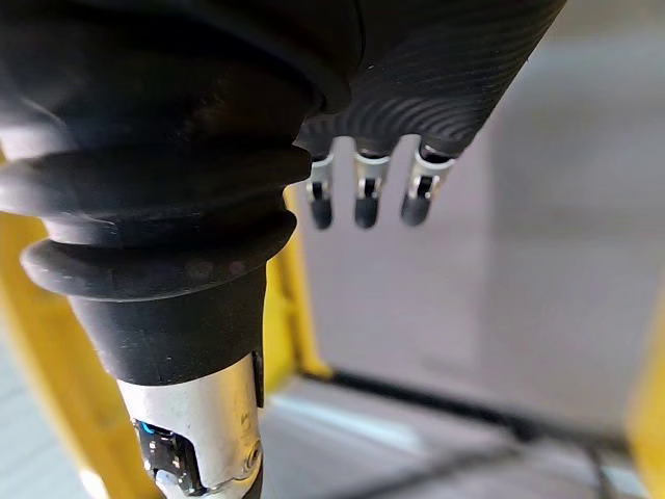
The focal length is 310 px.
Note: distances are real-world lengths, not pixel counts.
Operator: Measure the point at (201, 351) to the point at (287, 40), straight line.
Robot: About 6.7 centimetres.
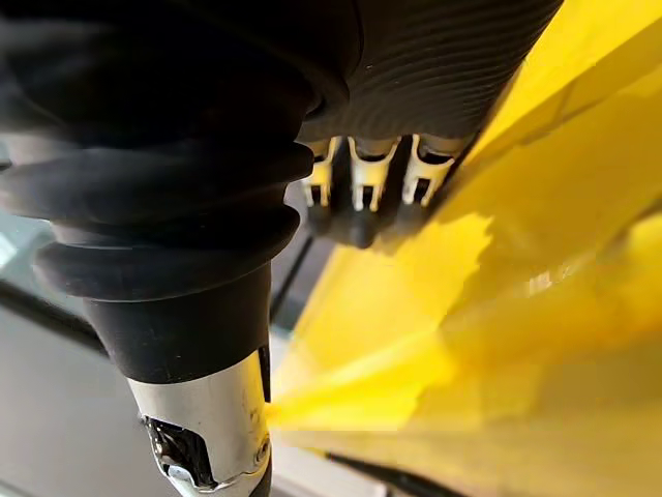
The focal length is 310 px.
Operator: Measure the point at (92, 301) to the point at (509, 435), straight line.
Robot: About 11.7 centimetres.
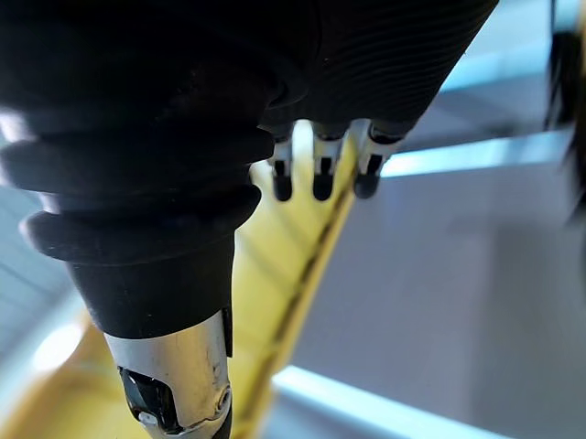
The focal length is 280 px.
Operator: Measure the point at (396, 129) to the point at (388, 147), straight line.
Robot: About 2.7 centimetres.
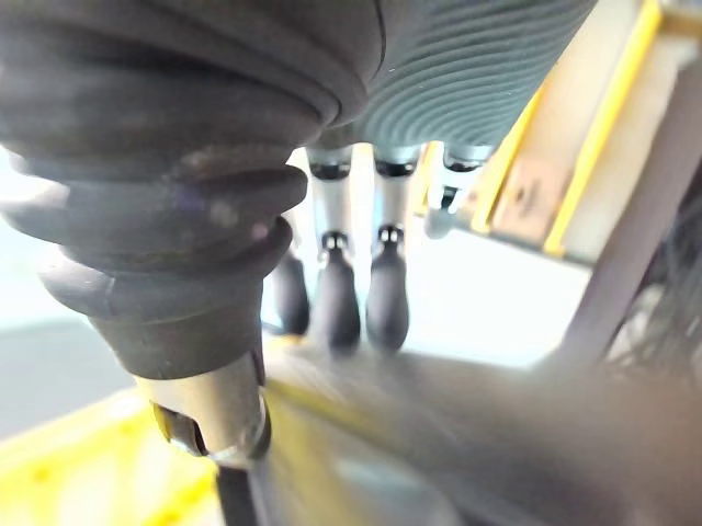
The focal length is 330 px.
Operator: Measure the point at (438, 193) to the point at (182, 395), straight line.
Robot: About 10.8 centimetres.
